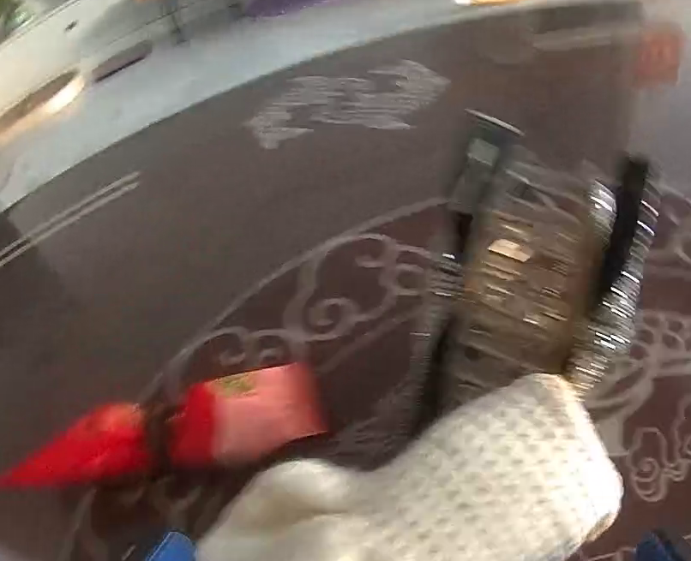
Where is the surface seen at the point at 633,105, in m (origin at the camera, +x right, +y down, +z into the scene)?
(0.191, -0.130, 0.310)

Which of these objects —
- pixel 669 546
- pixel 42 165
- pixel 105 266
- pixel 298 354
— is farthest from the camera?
pixel 42 165

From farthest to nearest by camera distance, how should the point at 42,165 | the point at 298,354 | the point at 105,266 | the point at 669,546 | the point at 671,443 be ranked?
the point at 42,165
the point at 105,266
the point at 298,354
the point at 671,443
the point at 669,546

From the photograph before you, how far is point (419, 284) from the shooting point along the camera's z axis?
24.9 cm

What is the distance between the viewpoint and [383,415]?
0.21m

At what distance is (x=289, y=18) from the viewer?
1956mm

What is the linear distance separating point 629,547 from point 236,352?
19.4 centimetres

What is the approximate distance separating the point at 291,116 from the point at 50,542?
0.32 meters

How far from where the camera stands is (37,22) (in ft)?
7.12

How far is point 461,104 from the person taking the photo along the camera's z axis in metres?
0.34

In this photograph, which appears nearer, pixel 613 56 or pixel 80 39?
pixel 613 56

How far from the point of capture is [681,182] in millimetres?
256

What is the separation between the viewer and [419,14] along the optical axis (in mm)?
1695

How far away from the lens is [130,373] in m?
0.26

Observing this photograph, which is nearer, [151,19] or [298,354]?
[298,354]

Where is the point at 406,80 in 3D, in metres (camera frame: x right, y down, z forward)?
(0.042, -0.154, 0.381)

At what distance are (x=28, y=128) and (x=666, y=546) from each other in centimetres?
268.5

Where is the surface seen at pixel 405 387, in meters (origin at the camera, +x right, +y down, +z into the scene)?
(0.025, 0.045, 0.216)

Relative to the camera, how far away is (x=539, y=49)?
38.1 centimetres

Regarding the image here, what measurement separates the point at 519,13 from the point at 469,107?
0.19 meters

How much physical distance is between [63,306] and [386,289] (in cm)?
21.9

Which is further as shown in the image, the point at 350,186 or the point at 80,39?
the point at 80,39

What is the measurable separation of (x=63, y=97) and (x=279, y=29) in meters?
1.07
